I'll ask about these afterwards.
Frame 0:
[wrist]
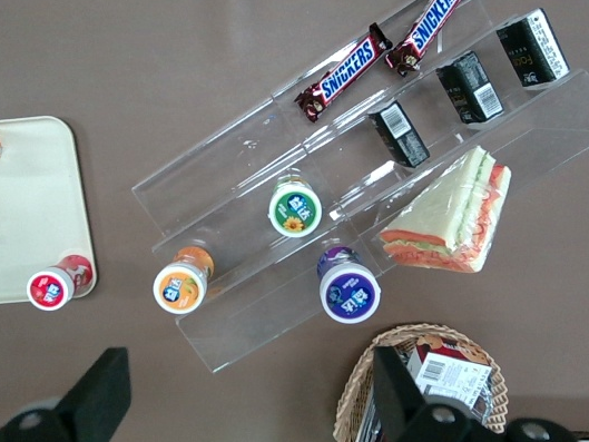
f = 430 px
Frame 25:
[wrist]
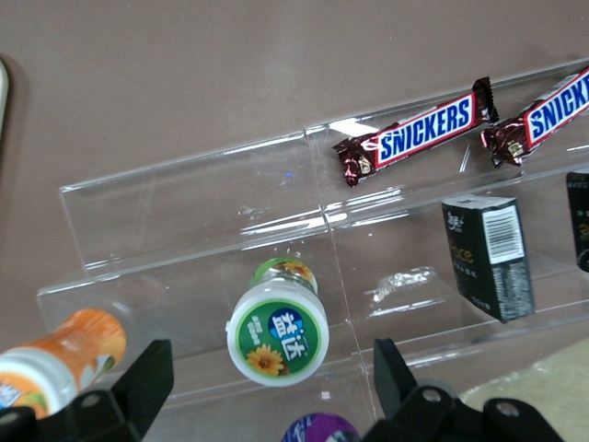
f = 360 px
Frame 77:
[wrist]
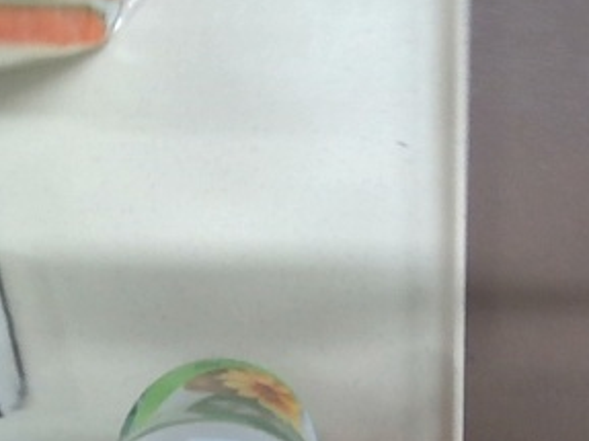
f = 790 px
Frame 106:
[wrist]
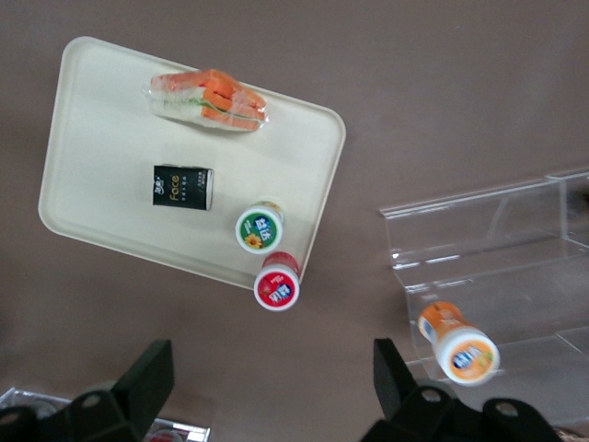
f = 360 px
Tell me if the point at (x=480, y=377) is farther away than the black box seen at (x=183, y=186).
Nope

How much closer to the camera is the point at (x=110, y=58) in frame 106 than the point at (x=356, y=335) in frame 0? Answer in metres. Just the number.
0.196

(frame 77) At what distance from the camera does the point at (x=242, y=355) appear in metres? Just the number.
0.270

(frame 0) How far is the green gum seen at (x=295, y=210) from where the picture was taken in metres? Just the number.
0.447

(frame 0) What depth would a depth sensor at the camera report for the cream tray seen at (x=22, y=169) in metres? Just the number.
0.598

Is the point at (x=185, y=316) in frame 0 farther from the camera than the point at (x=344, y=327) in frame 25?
Yep

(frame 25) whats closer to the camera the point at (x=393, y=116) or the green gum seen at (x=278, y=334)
green gum seen at (x=278, y=334)

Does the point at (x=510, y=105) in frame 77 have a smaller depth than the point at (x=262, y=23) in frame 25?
Yep

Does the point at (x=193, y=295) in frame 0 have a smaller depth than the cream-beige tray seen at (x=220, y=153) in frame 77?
Nope

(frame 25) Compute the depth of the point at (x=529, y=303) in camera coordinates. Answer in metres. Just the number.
0.212

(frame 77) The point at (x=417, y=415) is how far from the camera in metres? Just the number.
0.270

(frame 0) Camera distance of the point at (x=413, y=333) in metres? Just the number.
0.627

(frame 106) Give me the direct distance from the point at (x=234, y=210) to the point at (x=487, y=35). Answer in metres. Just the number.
0.401

